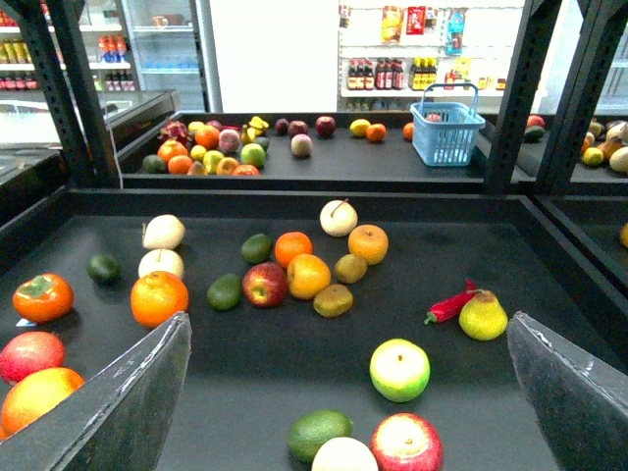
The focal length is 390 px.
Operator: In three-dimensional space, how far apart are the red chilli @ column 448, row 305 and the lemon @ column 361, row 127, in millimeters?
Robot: ~1128 mm.
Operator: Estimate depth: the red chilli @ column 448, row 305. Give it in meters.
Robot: ~0.691 m.
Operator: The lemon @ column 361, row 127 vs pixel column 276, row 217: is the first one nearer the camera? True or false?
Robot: False.
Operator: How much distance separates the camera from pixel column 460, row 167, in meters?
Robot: ~1.363 m.
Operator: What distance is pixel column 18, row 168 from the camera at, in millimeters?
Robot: ~922 mm.
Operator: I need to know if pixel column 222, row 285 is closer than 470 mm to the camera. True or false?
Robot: False.
